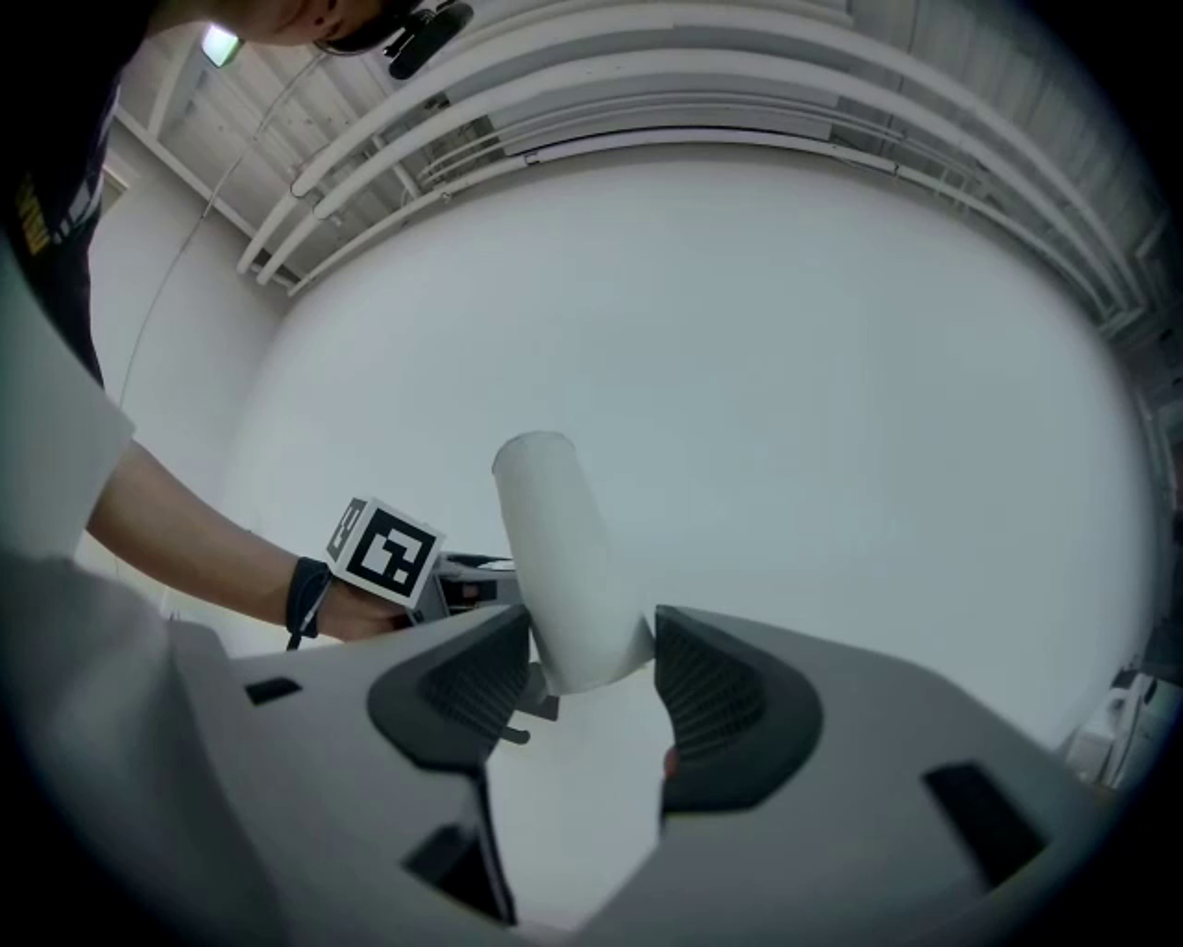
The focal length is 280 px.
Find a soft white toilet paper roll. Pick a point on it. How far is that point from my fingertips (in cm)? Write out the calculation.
Where the fingertips would meet: at (576, 598), depth ≈ 10.7 cm
Soft white toilet paper roll: at (594, 637), depth ≈ 9.7 cm
Ahead = object depth − fingertip depth = 9.7 − 10.7 = -1.0 cm
Right of the fingertips ≈ 0.7 cm
Down from the fingertips ≈ 1.2 cm
Distance = √(ahead² + right² + down²) = √((-1.0)² + 0.7² + 1.2²) = 1.7 cm
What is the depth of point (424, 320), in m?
0.581
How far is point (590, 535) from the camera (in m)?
0.110
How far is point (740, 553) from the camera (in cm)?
31.7
